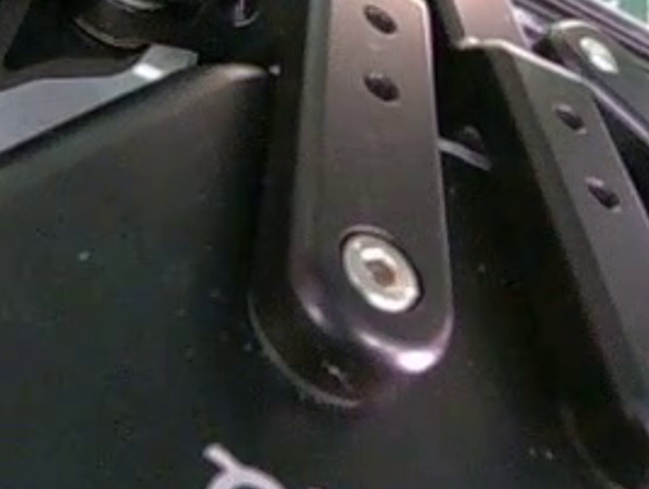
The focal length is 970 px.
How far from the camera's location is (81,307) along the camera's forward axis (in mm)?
66

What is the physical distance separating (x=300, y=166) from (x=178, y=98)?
17 mm

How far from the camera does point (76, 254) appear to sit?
69mm

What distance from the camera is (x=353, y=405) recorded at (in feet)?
0.241

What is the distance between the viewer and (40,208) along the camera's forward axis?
0.233 ft

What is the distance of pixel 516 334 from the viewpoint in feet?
0.290

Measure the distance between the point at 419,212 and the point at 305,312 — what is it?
18mm

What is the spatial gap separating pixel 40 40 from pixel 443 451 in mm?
76

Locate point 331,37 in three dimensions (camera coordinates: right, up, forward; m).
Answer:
(0.001, 0.021, 0.097)

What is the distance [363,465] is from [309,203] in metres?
0.021

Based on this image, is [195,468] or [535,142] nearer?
[195,468]

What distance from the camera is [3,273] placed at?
0.065 metres

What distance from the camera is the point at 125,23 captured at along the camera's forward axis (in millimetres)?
123

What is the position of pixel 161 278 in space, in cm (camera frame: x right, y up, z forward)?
(-1.2, -0.2, 7.2)

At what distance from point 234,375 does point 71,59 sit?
6.8 cm

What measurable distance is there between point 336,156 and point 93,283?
0.025 m

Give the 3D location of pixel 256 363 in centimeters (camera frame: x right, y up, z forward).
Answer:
(-0.5, -0.9, 7.1)

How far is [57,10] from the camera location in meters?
0.120

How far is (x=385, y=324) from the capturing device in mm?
73
